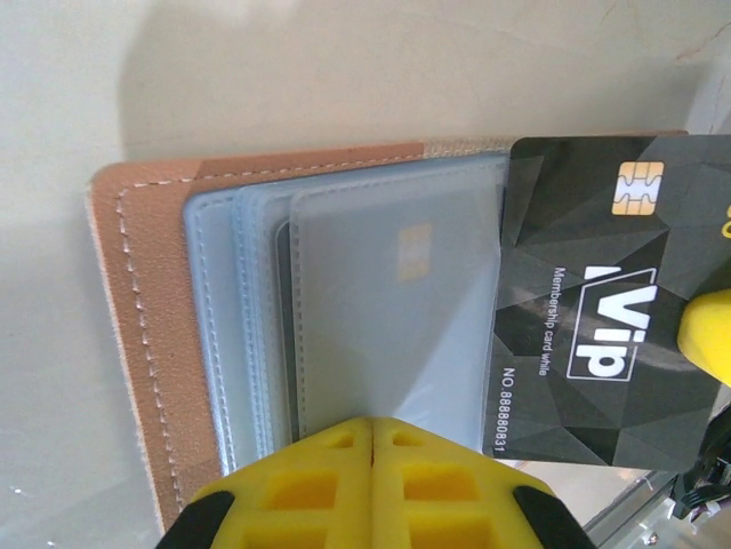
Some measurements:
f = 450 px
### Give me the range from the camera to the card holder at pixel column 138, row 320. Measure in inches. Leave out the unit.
2.6

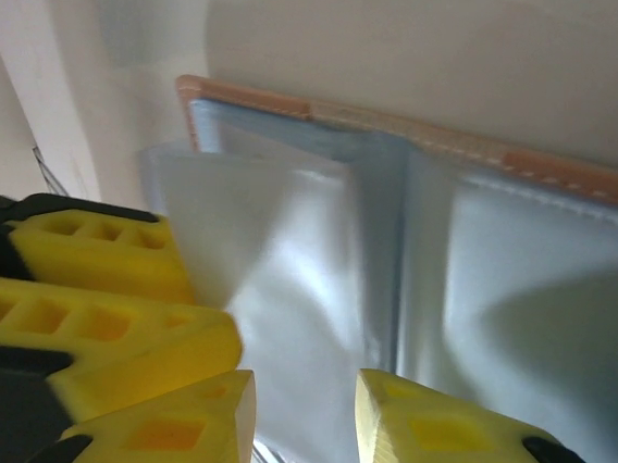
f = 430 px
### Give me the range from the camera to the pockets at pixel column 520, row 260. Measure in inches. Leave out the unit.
2.8

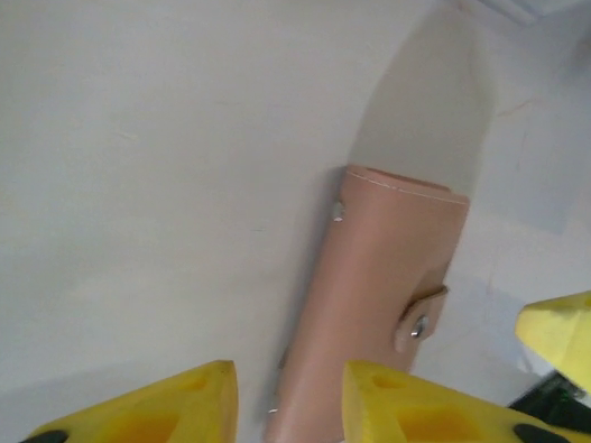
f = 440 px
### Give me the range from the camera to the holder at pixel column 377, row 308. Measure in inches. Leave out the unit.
6.2

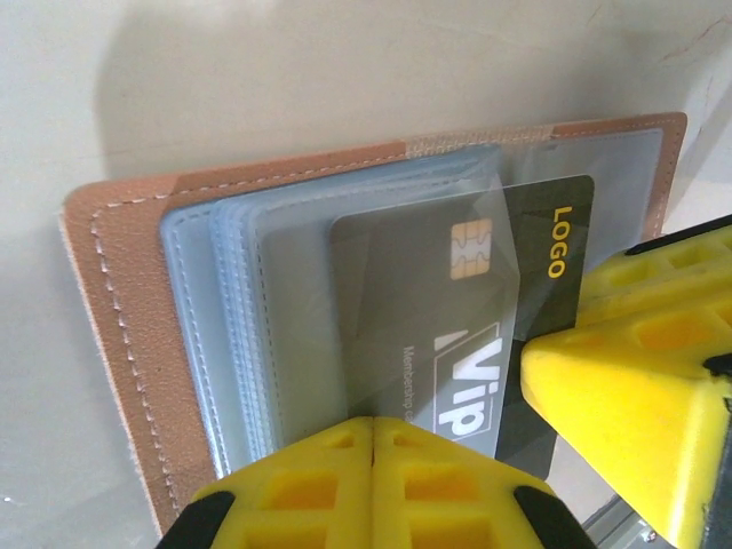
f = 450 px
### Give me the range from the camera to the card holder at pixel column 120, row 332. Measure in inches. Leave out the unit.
2.6

